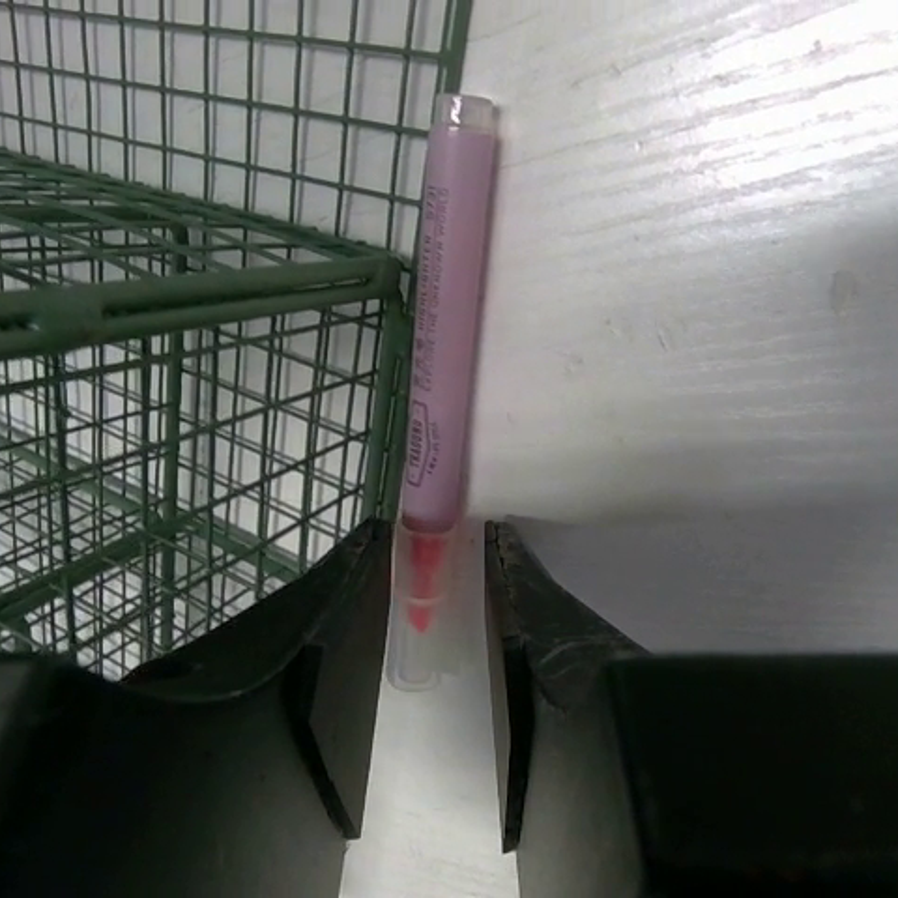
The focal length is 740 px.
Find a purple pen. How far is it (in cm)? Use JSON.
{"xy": [463, 141], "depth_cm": 12.6}
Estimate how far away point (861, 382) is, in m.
0.112
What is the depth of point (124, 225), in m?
0.146
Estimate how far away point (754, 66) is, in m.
0.107
